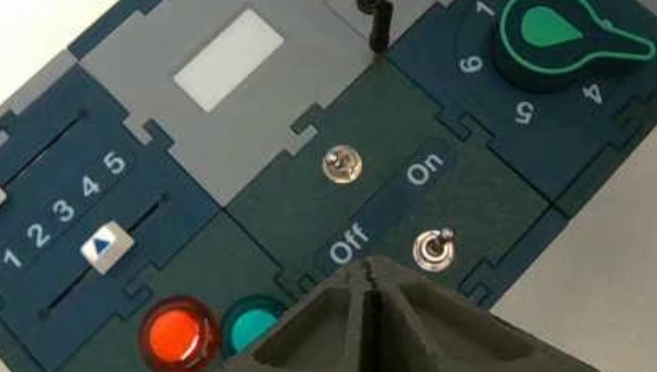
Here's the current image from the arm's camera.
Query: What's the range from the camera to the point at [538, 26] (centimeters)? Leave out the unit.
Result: 29.1
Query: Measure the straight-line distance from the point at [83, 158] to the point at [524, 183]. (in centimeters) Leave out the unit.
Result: 19.5
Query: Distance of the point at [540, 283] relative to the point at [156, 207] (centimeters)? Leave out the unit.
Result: 20.8
